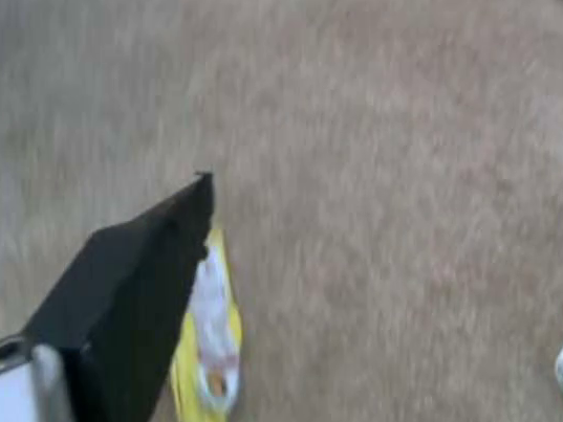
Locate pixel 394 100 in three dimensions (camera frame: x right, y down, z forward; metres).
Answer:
(0.100, -0.074, 0.440)

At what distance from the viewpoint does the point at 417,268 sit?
348 millimetres

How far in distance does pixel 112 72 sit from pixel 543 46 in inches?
16.00

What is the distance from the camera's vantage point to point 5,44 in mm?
486

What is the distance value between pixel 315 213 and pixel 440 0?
264 mm

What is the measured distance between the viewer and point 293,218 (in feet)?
1.231

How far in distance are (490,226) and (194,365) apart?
22.1cm

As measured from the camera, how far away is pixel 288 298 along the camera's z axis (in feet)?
1.118

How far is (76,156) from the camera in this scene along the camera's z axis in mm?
415

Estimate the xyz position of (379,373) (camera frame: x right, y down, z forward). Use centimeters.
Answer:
(6.0, 7.5, 31.0)

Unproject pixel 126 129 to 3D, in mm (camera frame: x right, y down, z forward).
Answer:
(-121, -49, 429)

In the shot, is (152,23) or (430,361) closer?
(430,361)

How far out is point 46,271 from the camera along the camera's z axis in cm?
36.0

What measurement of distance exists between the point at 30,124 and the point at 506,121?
391mm

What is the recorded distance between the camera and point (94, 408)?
83 mm

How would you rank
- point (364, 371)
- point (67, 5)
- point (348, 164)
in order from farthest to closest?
point (67, 5) > point (348, 164) > point (364, 371)

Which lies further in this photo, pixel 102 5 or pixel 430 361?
pixel 102 5

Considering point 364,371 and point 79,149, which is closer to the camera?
point 364,371

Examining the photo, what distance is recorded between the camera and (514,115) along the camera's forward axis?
1.395 ft

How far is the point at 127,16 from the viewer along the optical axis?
507 millimetres

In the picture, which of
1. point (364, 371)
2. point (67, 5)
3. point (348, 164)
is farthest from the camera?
point (67, 5)

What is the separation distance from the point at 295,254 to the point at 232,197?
0.062 meters

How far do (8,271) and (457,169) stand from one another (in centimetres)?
32.2
